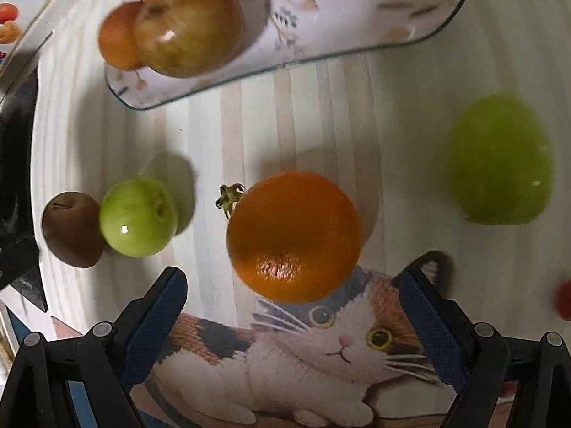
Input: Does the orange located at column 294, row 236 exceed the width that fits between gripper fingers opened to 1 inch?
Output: yes
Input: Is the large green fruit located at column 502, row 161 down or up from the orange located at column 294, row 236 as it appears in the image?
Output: up
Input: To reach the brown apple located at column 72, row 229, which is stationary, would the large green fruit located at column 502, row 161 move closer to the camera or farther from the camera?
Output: farther
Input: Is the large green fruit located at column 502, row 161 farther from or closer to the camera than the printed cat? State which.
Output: closer
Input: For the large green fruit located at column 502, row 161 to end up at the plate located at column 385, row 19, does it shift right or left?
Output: left
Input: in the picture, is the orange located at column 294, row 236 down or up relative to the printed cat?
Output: up
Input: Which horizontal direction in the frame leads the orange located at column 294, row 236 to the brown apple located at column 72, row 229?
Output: left
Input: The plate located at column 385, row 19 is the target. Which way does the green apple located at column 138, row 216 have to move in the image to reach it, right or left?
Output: right
